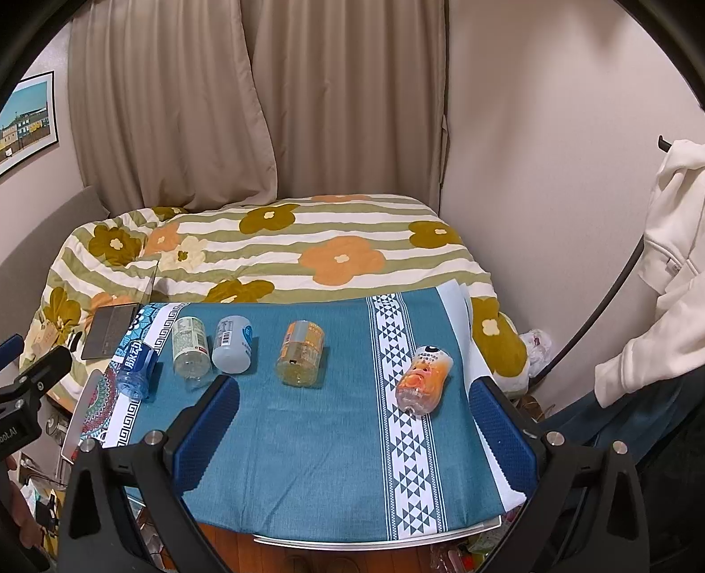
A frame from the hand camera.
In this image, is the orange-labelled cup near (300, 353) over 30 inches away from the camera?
no
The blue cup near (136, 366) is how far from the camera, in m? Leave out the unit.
0.321
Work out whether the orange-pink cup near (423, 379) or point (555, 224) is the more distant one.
point (555, 224)
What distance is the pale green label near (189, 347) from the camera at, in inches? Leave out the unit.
13.8
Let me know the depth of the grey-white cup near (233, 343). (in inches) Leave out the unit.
14.3
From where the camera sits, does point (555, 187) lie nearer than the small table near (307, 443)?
no
